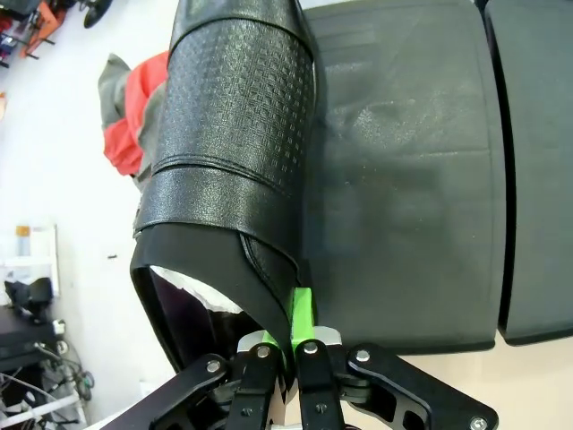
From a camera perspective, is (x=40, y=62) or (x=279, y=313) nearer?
(x=279, y=313)

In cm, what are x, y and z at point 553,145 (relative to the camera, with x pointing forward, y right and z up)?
(16.0, 17.7, 5.0)

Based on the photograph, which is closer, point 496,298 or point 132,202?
point 496,298

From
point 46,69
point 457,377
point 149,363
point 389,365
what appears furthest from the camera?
point 46,69

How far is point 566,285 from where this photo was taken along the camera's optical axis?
0.171 m

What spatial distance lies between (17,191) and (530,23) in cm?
323.5

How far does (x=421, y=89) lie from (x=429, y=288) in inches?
5.28

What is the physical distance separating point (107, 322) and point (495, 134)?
6.707 ft

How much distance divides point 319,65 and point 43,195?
2.576 m

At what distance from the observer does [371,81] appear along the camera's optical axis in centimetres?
19.2

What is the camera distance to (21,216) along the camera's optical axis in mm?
2108

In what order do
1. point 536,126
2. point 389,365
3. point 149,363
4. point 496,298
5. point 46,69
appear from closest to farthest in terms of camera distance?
1. point 389,365
2. point 536,126
3. point 496,298
4. point 149,363
5. point 46,69

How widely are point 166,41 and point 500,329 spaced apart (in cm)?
195.8

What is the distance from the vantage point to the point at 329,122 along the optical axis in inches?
8.18

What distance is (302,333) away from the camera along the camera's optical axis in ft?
0.377

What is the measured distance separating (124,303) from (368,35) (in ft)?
6.017

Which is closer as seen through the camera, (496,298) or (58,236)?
(496,298)

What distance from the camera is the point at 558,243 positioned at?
0.170m

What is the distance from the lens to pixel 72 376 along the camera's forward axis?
1829 millimetres

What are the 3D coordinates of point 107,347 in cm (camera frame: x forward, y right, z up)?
(168.7, -110.7, -78.2)

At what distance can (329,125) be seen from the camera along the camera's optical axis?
0.208 meters

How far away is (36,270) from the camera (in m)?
1.878

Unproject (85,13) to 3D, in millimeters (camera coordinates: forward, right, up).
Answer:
(1925, -1676, 1709)
